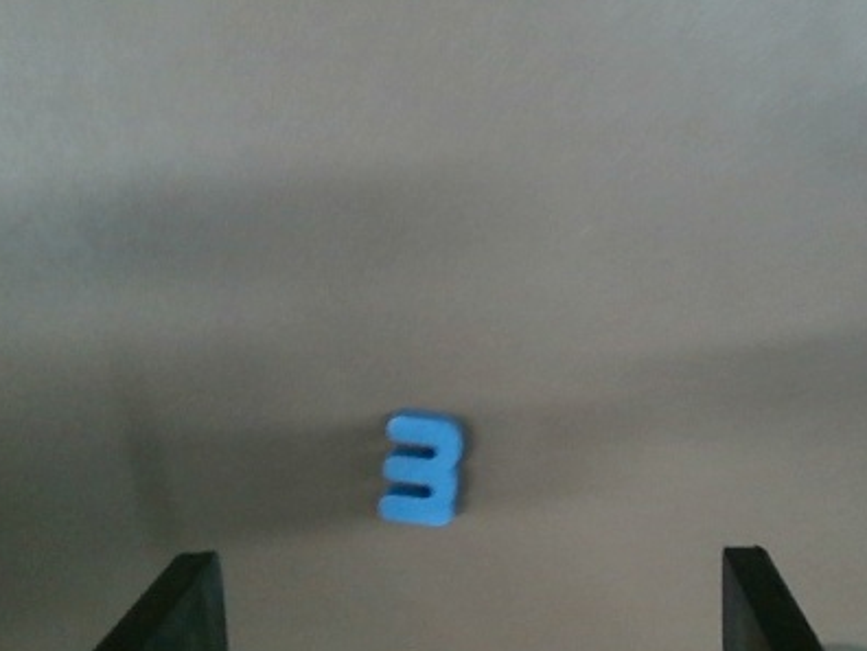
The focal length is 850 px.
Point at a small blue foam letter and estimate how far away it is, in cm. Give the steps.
Location: (421, 470)
Endpoints: (416, 522), (428, 413)
Size in the image = √((428 − 416)² + (522 − 413)²) = 110 px
Actual size ≈ 3.7 cm
Depth = focal length × actual size ÷ size in the image = 850 × 3.7 ÷ 110 = 28.6 cm
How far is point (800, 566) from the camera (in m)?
0.286
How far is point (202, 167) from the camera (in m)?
0.261
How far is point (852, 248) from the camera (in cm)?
26.7
